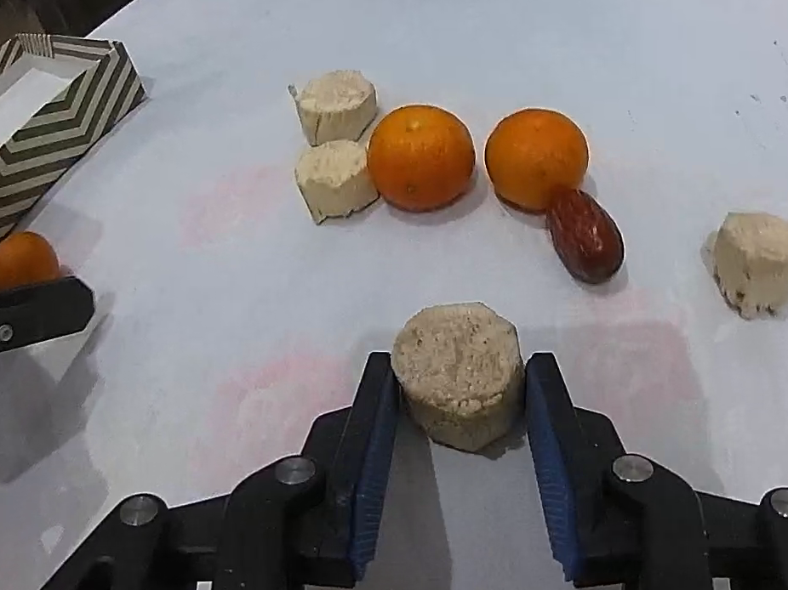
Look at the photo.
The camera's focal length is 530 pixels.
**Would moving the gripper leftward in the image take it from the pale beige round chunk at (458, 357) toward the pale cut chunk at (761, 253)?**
No

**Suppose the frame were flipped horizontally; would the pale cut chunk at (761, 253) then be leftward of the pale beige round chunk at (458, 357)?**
Yes

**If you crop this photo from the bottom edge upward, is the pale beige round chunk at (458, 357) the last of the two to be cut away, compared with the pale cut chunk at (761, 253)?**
No

